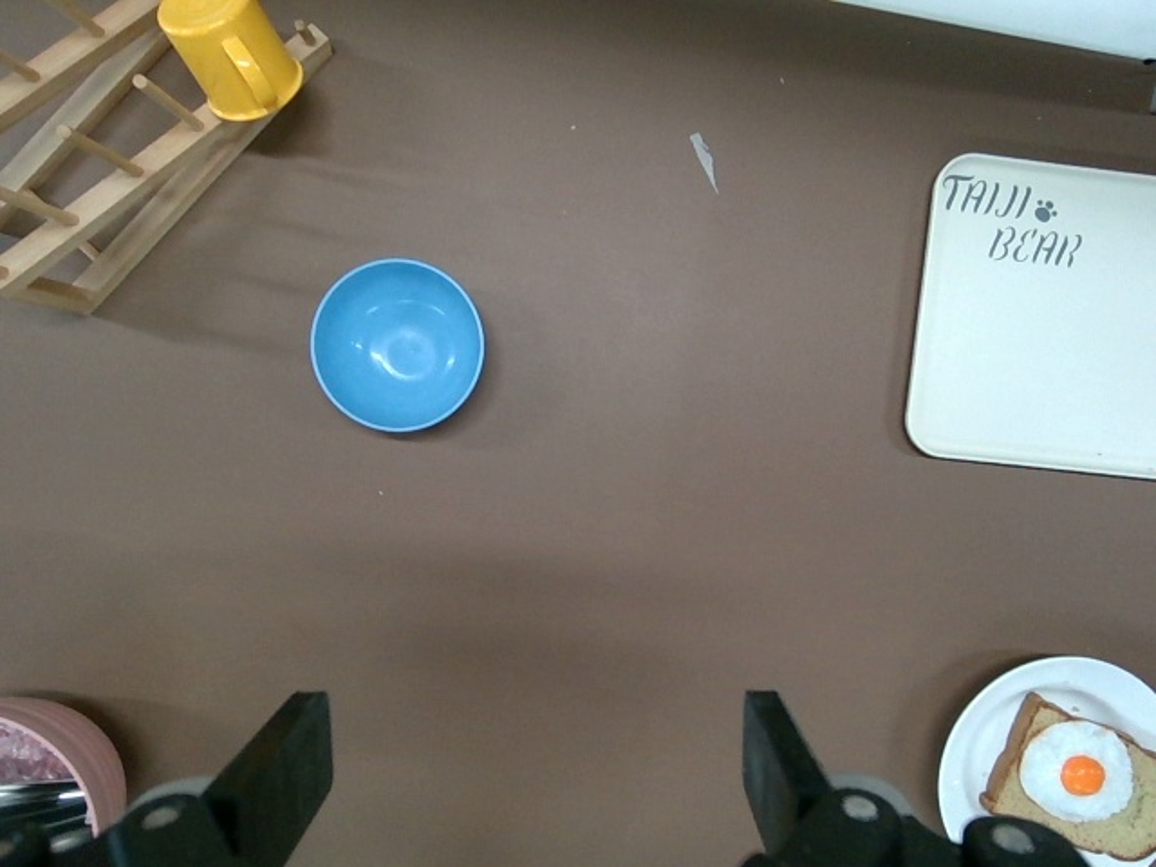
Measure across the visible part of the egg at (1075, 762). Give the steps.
Real size ≈ 8.7 cm
Opposite edges: (1075, 721), (1075, 820)
Apparent size = 820 - 721 = 99 px
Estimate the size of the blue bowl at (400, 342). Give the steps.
Real size ≈ 13.7 cm
Opposite edges: (397, 259), (397, 432)
Apparent size = 432 - 259 = 173 px
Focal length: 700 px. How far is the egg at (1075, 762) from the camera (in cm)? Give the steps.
Distance from the camera = focal length · real size / apparent size = 700 · 8.7 / 99 = 61.5 cm
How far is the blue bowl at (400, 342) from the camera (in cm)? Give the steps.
Distance from the camera = focal length · real size / apparent size = 700 · 13.7 / 173 = 55.4 cm
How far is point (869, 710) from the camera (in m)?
0.626
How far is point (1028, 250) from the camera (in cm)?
60.7
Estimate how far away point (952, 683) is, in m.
0.628
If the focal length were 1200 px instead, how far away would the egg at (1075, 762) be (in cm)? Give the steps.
Distance from the camera = focal length · real size / apparent size = 1200 · 8.7 / 99 = 105.5 cm
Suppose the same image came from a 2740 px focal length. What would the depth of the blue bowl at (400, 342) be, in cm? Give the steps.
Distance from the camera = focal length · real size / apparent size = 2740 · 13.7 / 173 = 217.0 cm
